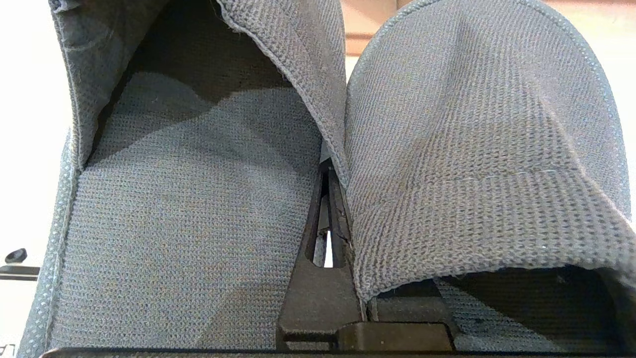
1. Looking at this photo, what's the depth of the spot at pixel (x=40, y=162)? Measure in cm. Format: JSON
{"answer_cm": 57.8}
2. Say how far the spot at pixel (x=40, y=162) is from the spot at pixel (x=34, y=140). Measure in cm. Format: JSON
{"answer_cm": 4.3}
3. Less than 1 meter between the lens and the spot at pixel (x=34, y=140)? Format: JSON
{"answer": true}
